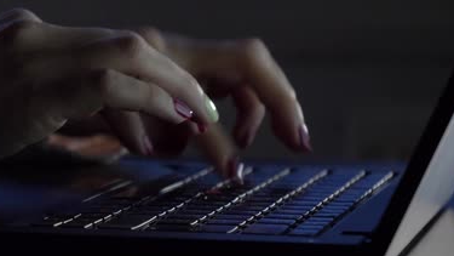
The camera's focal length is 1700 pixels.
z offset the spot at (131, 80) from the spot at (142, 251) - 0.120 meters
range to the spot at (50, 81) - 0.720 meters
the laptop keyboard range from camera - 0.690 meters
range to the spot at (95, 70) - 0.711 meters
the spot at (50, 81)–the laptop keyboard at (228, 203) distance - 0.094 meters
